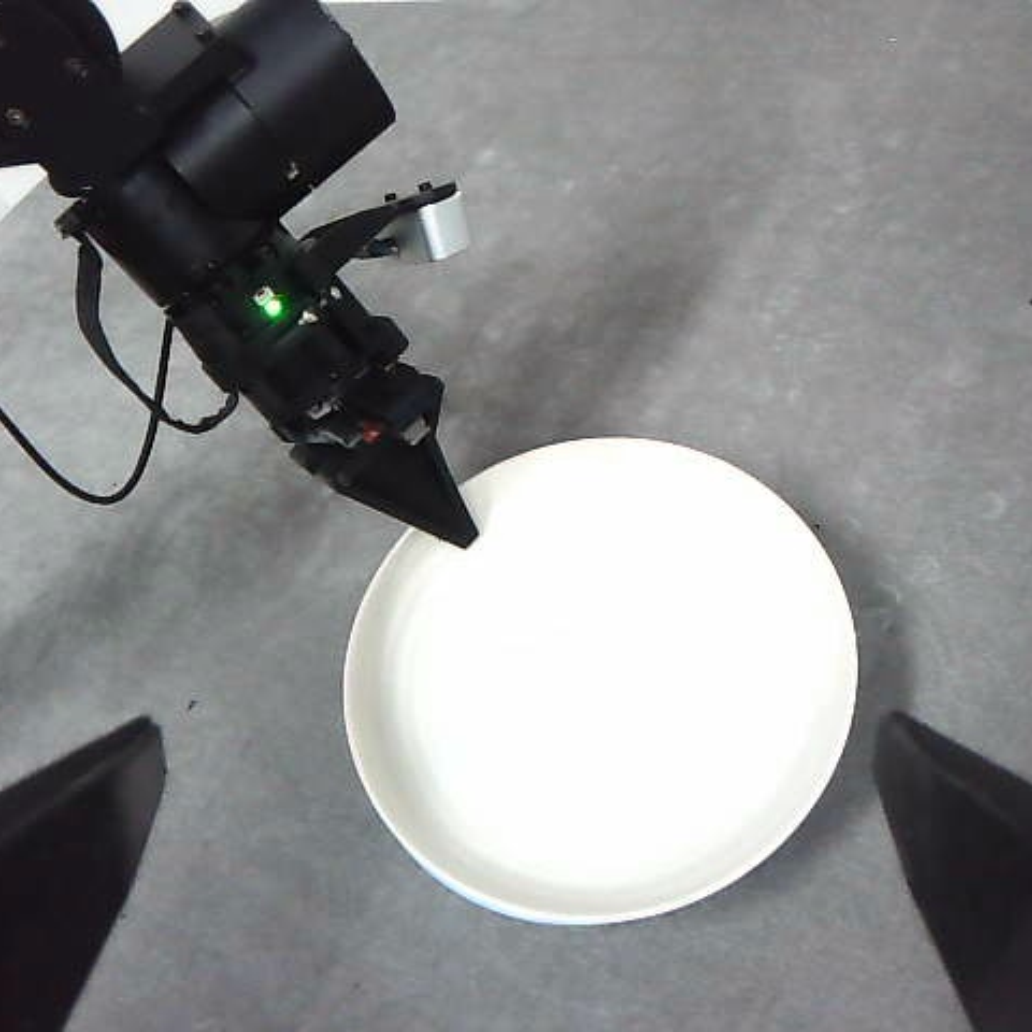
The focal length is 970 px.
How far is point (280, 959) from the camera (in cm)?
39.4
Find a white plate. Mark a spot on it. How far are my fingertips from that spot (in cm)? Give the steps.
Where the fingertips would meet: pixel (526, 745), depth: about 12.3 cm
White plate: pixel (598, 699), depth: about 40.7 cm
Forward = object depth - fingertip depth = 40.7 - 12.3 = 28.4 cm
Right of the fingertips: about 3.3 cm
Down from the fingertips: about 4.9 cm
Straight-line distance = sqrt(forward^2 + right^2 + down^2) = sqrt(28.4^2 + 3.3^2 + 4.9^2) = 29.0 cm
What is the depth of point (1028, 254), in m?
0.50
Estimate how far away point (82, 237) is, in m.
0.36
